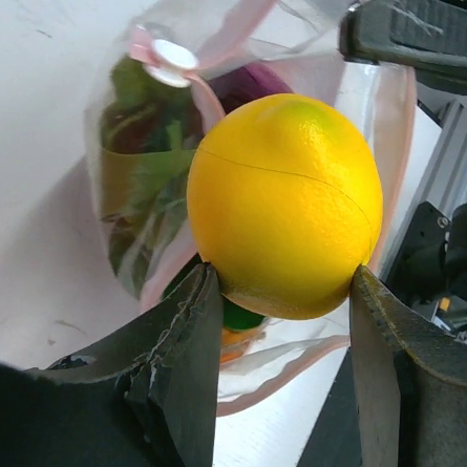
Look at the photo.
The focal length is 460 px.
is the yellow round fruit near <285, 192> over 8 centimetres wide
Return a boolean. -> false
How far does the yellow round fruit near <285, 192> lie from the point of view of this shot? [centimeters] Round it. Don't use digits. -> twelve centimetres
